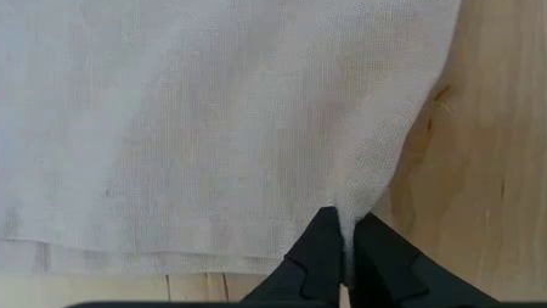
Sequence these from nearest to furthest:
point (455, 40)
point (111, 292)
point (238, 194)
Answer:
point (455, 40) → point (238, 194) → point (111, 292)

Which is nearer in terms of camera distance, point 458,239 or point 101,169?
point 458,239

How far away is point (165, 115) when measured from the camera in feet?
0.430

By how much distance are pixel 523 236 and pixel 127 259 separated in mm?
127

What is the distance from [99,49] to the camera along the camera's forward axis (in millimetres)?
140

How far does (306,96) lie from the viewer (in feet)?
0.382

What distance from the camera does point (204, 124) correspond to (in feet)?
0.422

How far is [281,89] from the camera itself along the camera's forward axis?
0.119 meters

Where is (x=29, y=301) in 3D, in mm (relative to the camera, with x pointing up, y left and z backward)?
(-57, 94, -158)

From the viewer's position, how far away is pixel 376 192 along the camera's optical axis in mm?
109

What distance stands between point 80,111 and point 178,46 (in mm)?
46

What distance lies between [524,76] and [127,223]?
131 millimetres

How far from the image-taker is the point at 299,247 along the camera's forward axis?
0.253 feet

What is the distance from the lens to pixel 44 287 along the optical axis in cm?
15.5

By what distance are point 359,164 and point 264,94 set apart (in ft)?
0.119

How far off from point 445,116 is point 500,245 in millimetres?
38

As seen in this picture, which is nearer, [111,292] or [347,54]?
[347,54]

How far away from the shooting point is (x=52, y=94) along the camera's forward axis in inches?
5.81

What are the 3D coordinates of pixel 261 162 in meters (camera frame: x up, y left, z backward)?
(-0.003, 0.003, -0.123)

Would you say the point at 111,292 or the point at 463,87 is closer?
the point at 463,87

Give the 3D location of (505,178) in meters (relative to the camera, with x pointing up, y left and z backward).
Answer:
(-0.007, -0.063, -0.102)

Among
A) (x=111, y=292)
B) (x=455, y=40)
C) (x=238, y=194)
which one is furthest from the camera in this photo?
(x=111, y=292)
